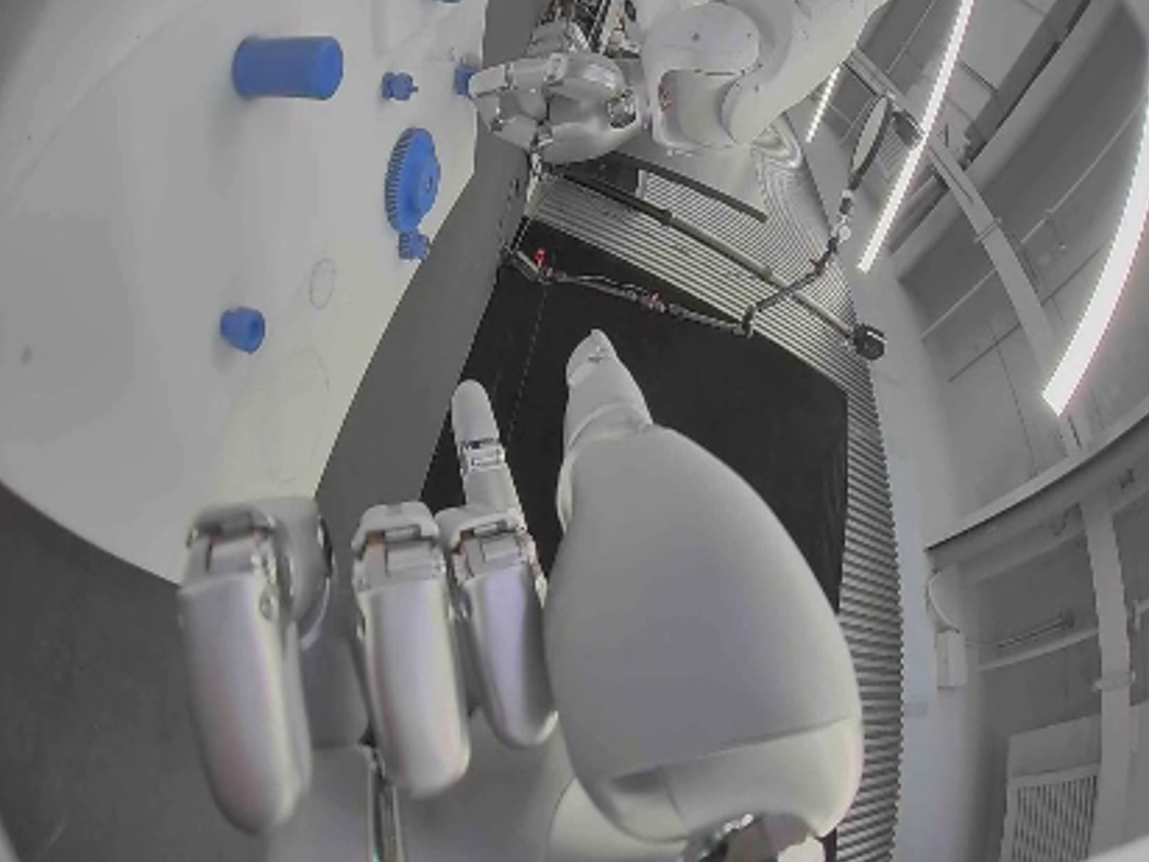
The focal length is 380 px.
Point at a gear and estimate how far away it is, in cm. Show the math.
Location: (416, 174)
Edges: (412, 129), (412, 260)
Apparent span = 260 - 129 = 131 px
Real span ≈ 8.2 cm
Distance = focal length × real span / apparent span = 380 × 8.2 / 131 = 23.8 cm
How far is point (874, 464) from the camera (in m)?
1.099
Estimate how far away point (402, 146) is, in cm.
20.2
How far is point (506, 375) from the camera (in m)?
0.877
